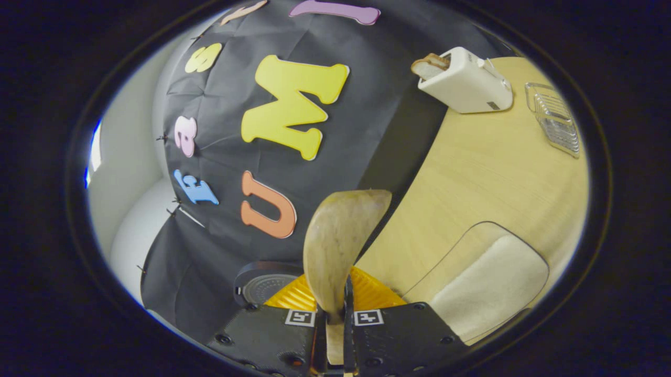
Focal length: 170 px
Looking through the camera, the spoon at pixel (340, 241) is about 7.3 cm away.
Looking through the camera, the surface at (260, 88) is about 40.9 cm away.
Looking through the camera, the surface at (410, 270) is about 41.4 cm away.
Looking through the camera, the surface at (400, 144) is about 48.8 cm away.
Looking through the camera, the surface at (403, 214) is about 58.2 cm away.
